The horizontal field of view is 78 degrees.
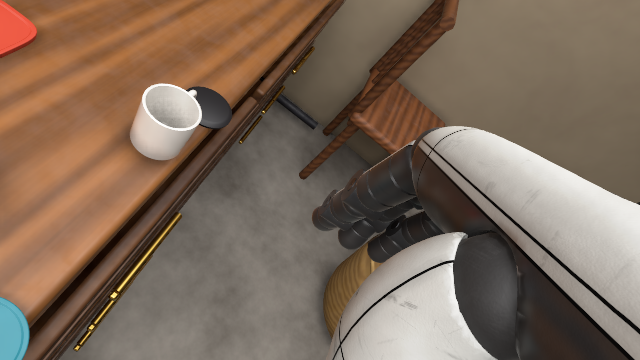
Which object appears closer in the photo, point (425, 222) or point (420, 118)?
point (425, 222)

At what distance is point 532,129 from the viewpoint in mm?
1838

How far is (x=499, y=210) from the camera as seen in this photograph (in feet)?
0.34

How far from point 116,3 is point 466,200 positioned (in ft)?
2.72

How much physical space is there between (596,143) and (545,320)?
6.882 ft

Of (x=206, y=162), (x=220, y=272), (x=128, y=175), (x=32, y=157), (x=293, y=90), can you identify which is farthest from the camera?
(x=293, y=90)

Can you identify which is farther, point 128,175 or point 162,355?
point 162,355

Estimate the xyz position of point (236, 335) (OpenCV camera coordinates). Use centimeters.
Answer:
(-28.1, 52.3, 133.4)

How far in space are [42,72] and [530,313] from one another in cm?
70.8

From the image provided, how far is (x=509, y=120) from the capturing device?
1.84m

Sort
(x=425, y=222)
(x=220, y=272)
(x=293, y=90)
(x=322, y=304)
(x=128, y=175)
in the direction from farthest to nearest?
(x=293, y=90)
(x=322, y=304)
(x=220, y=272)
(x=128, y=175)
(x=425, y=222)

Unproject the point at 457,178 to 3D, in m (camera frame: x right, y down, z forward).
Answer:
(0.044, 0.000, 0.126)

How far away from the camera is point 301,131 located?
2.06 meters

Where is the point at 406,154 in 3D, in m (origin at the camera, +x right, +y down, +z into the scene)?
(0.039, -0.012, 0.180)

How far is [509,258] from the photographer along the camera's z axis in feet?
0.31

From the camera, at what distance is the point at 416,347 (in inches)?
3.87

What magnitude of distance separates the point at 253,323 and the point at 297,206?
22.28 inches

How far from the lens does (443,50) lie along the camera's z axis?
173.4 centimetres

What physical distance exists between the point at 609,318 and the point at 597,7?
5.998 ft

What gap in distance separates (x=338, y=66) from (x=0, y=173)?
5.302 feet

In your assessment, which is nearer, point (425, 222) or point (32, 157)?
point (425, 222)

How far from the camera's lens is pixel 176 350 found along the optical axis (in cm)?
120.7

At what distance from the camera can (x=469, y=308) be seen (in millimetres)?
94
